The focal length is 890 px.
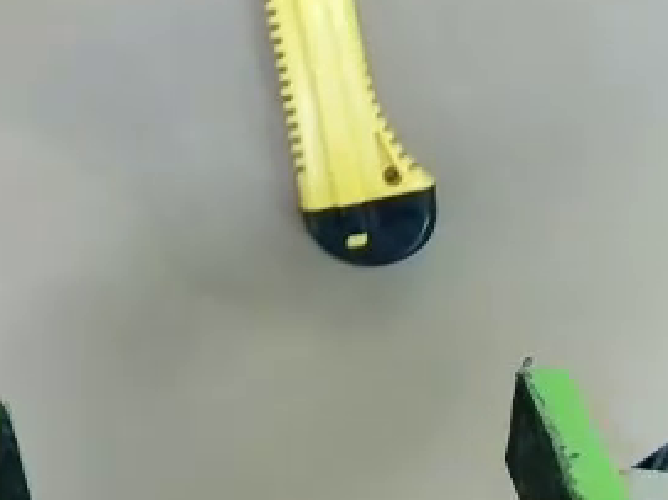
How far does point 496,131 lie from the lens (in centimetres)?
25.3

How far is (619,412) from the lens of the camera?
0.921 ft

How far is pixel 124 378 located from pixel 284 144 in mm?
90

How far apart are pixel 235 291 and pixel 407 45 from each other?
8.8cm

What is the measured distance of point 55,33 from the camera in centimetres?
24.2

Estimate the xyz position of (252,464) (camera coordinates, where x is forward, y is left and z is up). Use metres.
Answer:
(0.283, 0.025, -0.070)

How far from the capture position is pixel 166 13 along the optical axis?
9.49 inches

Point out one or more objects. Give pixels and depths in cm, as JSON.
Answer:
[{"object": "yellow black-tipped utility knife", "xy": [319, 11], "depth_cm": 23.0}]

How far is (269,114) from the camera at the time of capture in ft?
0.82

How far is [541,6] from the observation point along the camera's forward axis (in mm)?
243

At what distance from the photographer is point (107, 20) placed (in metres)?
0.24

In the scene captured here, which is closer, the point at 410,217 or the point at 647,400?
the point at 410,217

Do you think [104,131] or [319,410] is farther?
[319,410]

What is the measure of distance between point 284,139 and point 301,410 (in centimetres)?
8.6

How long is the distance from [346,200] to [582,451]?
5.01 inches

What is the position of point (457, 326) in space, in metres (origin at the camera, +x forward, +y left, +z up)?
(0.270, -0.038, -0.024)

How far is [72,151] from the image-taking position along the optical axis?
0.25m

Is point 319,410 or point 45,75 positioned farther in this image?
point 319,410
